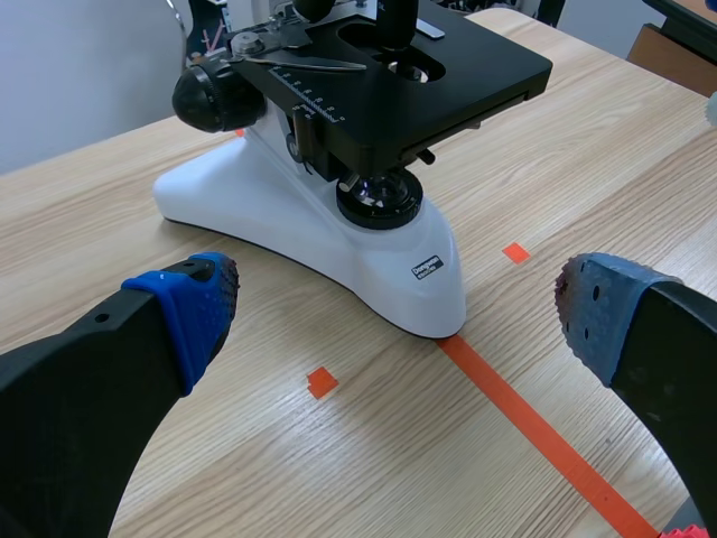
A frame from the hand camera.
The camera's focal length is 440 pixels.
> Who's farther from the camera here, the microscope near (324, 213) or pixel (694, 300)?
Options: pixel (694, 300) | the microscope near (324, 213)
the microscope near (324, 213)
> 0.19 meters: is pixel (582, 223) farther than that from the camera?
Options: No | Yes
Yes
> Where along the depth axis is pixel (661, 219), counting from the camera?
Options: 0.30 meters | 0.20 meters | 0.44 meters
0.44 meters
